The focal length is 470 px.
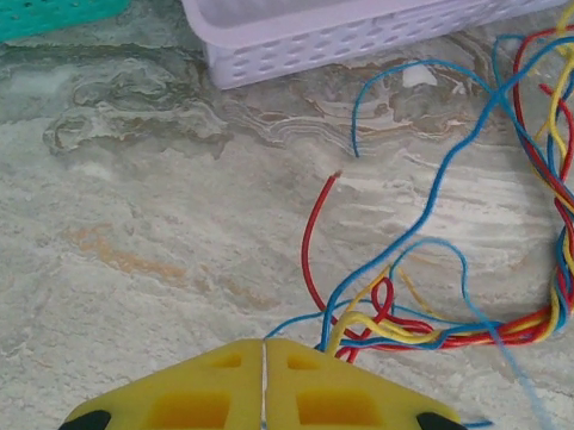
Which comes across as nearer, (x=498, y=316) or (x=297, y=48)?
(x=297, y=48)

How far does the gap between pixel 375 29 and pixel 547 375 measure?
214 mm

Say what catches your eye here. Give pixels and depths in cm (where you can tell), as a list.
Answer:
- lilac perforated plastic basket (381, 20)
- pale marbled tabletop (49, 261): 24.8 cm

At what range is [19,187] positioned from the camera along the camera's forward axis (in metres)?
0.251

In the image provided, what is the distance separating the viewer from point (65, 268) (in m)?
0.249

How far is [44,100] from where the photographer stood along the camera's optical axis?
0.259m

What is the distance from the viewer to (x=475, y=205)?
0.283m

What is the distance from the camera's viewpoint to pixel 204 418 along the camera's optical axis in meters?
0.073

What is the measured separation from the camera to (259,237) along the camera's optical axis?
0.265 metres

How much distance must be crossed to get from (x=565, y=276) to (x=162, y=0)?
28.9 centimetres

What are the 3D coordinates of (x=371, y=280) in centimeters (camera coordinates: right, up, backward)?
(4.7, -3.6, -26.9)

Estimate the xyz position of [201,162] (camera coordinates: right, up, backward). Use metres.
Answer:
(-0.050, 0.030, -0.266)

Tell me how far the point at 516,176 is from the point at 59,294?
272 mm

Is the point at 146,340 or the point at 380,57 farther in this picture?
the point at 380,57

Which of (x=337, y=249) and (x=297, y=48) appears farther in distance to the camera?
(x=337, y=249)

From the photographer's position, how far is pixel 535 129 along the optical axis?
295 mm

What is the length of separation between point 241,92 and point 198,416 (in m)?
0.227

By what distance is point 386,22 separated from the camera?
23.5 cm
